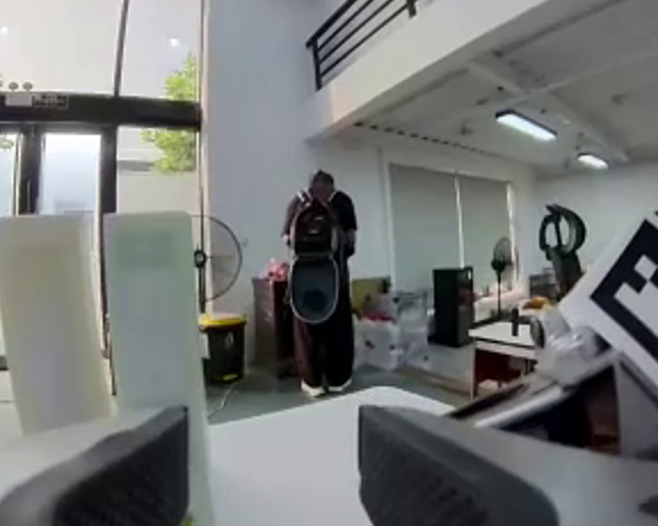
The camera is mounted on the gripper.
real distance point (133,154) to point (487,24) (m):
3.25
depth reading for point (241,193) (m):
3.32
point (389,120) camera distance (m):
3.89
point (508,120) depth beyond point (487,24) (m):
1.23
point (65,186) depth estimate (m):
2.63
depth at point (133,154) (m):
3.00
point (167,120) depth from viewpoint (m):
3.13
